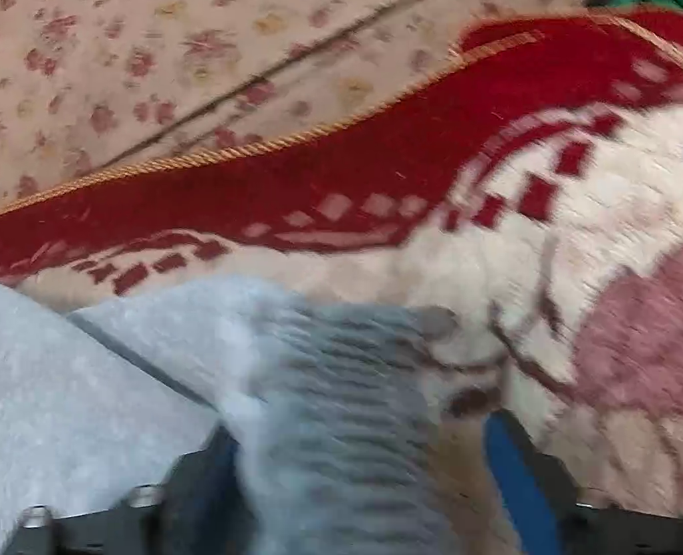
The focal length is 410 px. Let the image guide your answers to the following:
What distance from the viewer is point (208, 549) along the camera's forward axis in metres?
0.069

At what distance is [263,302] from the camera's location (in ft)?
0.411

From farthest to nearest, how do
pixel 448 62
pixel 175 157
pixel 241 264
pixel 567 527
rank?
1. pixel 175 157
2. pixel 448 62
3. pixel 241 264
4. pixel 567 527

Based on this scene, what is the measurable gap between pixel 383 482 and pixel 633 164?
0.615 feet

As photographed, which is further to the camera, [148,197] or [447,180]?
[148,197]

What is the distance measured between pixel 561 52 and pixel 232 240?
0.866 feet

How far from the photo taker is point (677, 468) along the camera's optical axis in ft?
0.322

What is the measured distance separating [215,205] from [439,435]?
23.7cm

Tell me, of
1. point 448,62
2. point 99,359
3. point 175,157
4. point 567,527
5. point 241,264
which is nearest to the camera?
point 567,527

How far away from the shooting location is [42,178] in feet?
1.047

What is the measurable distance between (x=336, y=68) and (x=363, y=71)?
22 millimetres

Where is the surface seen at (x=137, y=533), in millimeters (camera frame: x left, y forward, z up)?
(39, 59, -47)

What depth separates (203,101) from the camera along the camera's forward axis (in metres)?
0.312

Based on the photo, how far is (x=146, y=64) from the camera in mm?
301

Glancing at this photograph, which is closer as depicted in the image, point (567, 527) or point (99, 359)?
point (567, 527)

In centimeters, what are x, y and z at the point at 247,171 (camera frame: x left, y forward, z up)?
(7.9, 32.7, 8.9)

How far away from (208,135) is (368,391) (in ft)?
0.966

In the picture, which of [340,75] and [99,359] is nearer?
[99,359]

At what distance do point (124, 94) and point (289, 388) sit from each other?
0.339 meters

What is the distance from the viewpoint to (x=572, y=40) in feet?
0.720

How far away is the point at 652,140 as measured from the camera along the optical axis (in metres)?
0.157

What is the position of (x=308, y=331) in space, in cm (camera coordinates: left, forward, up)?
(1.0, 11.7, -1.5)

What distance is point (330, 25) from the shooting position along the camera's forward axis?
299 mm
